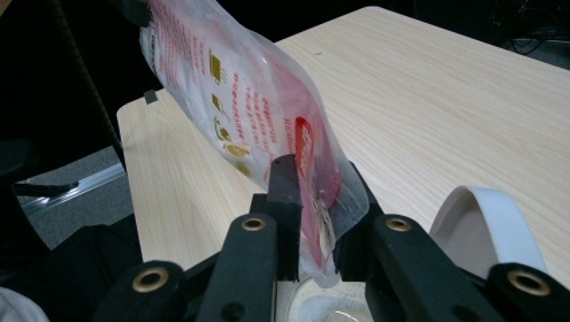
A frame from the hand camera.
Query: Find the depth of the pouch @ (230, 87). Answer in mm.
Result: roughly 113 millimetres
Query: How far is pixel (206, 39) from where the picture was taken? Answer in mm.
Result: roughly 116 millimetres
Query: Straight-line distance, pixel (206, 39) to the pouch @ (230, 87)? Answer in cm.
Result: roughly 2 centimetres
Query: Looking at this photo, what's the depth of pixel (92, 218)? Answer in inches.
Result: roughly 45 inches
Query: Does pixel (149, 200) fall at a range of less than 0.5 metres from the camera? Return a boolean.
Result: true
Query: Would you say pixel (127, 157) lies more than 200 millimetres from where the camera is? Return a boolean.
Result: true
